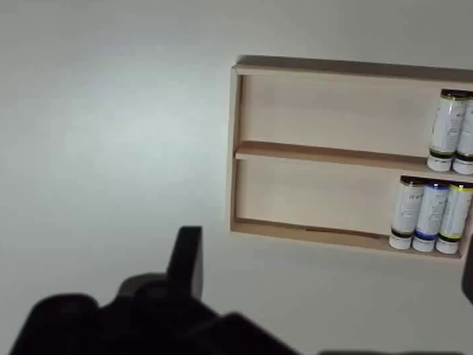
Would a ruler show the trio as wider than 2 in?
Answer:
Yes.
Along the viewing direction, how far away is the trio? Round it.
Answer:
20 in.
